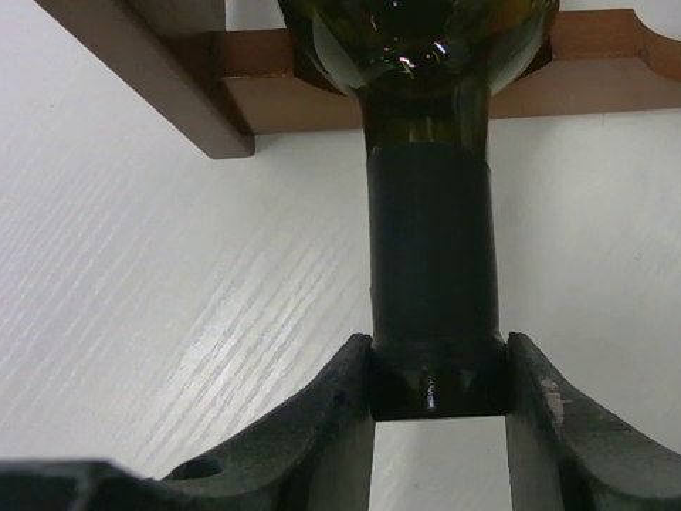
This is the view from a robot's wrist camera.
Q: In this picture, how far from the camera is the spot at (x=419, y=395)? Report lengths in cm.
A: ~12.1 centimetres.
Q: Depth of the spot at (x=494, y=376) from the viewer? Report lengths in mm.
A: ~124 millimetres.
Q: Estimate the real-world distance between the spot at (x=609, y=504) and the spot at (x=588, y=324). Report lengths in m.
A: ~0.148 metres.
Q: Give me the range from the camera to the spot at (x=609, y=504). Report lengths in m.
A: ~0.053 metres.
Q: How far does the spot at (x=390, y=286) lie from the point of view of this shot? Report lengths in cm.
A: ~13.0 centimetres.
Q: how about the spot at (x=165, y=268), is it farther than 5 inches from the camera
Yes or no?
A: Yes.
